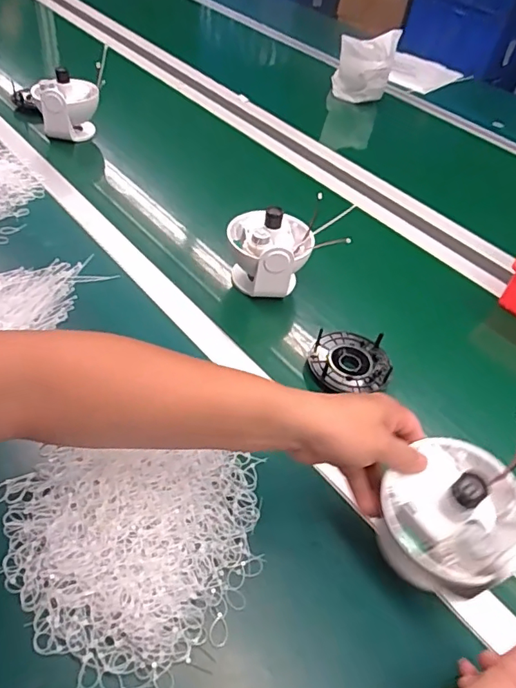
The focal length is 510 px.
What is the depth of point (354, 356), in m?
0.614
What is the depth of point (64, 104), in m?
0.924
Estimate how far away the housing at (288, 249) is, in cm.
70.9
